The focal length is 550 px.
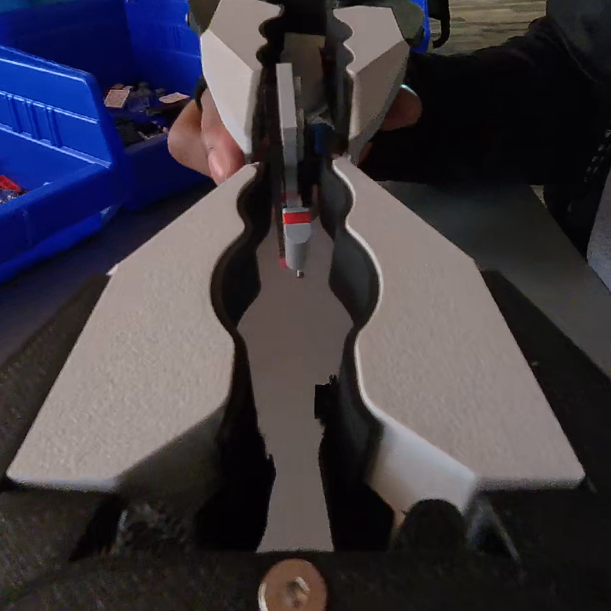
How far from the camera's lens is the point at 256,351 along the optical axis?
0.914 feet

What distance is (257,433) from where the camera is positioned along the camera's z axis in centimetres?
23.6

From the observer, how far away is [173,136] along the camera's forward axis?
9.54 inches

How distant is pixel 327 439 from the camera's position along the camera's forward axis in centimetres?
23.5

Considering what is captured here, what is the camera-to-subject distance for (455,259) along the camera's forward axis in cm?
9.8

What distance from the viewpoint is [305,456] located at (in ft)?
0.76

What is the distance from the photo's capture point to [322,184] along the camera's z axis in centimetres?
12.4

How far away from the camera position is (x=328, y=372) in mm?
266

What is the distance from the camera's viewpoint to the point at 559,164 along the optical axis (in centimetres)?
38.2
